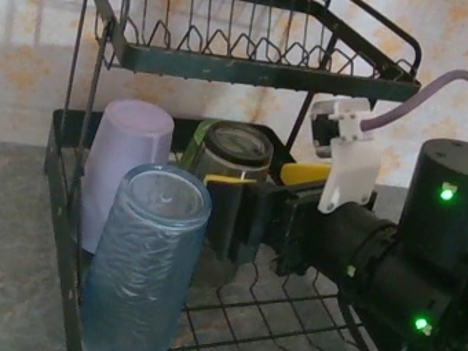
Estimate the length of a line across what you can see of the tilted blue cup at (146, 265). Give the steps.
Actual size: about 7.1 cm
Endpoints: (95, 250), (190, 279)
Apparent size = sqrt((190 - 95)^2 + (279 - 250)^2) = 99 px
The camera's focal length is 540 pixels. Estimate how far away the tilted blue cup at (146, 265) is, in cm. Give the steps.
Depth = focal length * actual size / apparent size = 540 * 7.1 / 99 = 38.7 cm
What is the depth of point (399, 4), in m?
0.655
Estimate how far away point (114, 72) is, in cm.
62.4
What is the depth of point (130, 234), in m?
0.368
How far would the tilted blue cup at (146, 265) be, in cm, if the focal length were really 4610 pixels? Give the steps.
Depth = focal length * actual size / apparent size = 4610 * 7.1 / 99 = 330.6 cm
